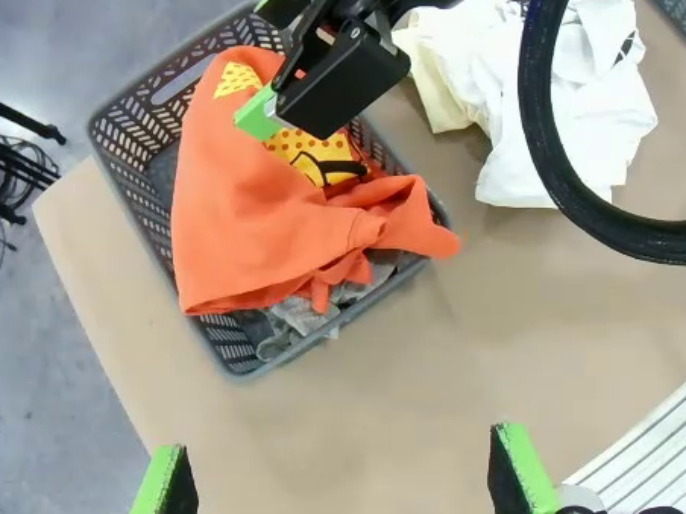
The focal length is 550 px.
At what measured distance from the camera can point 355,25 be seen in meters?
0.22

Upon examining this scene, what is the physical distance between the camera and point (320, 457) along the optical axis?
1.717 ft

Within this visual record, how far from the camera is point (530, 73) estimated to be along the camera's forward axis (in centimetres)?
21.7

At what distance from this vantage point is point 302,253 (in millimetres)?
381

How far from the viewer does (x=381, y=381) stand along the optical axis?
0.53m

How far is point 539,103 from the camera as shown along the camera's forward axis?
21.9 centimetres

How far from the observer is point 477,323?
1.754 feet

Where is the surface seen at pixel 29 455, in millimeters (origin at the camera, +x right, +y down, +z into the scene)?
(-960, 606, 1416)

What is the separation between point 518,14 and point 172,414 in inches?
21.34

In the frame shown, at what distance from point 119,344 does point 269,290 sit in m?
0.25

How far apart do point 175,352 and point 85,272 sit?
0.15 meters

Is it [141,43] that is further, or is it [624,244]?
[141,43]

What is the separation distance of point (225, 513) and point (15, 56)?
1.94 meters

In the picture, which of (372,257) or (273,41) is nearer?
(372,257)

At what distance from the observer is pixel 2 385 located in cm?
147.0

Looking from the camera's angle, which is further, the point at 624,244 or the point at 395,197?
the point at 395,197

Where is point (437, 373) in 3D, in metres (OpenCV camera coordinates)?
(0.094, 0.115, 0.529)

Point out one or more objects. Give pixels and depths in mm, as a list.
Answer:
- white T-shirt [588, 90]: 474 mm
- basket [144, 114]: 529 mm
